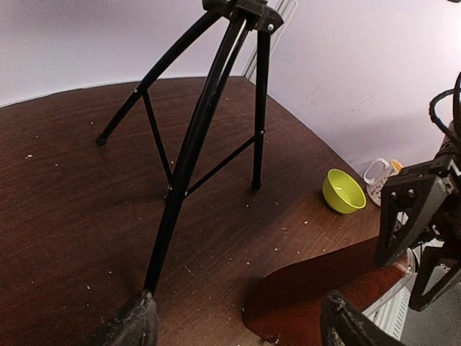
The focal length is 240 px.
**Question:** Which gripper-frame move puts the fingers right at the tripod leg at x=210, y=17 (centimeters)? Answer in a sentence.
**Answer:** The move that takes the tool tip to the tripod leg at x=210, y=17, in its own frame, is 2.7 cm left, 14.4 cm up and 16.6 cm forward.

**Question:** Compute the distance from the fingertips to the stand at x=247, y=16. Give it in centimeters. Answer in a sentence.
**Answer:** The stand at x=247, y=16 sits 18.4 cm from the gripper's fingertips.

